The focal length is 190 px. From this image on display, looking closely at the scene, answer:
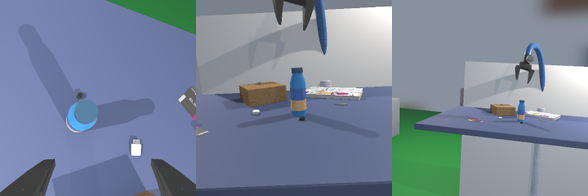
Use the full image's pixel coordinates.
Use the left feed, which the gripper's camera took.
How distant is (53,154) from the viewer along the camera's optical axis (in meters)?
0.339

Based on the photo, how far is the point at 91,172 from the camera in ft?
1.130

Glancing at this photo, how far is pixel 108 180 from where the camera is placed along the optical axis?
347mm

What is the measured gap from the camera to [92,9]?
16.47 inches

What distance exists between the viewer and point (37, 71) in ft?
1.196

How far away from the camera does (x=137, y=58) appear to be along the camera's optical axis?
1.363ft

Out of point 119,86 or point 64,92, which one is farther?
point 119,86

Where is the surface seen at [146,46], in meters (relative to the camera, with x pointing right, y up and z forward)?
(0.112, 0.119, 0.427)

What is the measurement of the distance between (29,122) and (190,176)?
337 mm

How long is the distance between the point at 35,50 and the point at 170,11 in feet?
5.449

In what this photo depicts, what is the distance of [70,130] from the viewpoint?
1.158ft

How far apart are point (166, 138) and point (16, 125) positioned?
0.292 metres

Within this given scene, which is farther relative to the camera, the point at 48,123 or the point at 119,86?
the point at 119,86

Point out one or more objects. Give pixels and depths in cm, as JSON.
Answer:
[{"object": "bottle", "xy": [82, 115], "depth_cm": 23.6}, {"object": "plug", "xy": [136, 147], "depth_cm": 36.3}, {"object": "nut", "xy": [81, 93], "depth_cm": 36.7}]

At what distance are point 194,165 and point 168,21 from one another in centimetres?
155.5

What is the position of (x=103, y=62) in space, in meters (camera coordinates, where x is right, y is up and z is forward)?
(0.012, 0.075, 0.397)

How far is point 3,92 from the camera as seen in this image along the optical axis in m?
0.345
